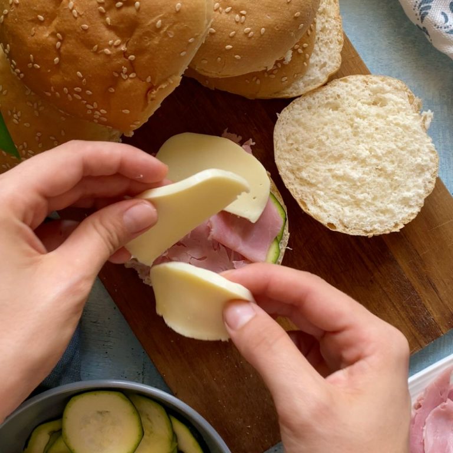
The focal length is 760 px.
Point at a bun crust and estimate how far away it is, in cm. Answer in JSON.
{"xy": [357, 154], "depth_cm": 47.3}
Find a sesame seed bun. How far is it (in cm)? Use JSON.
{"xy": [268, 76], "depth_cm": 46.3}
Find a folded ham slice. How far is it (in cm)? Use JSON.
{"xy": [248, 232], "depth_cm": 46.1}
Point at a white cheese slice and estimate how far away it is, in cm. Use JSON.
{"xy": [184, 209], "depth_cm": 39.5}
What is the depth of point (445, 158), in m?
0.519
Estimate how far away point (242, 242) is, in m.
0.459
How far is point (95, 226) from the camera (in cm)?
36.5
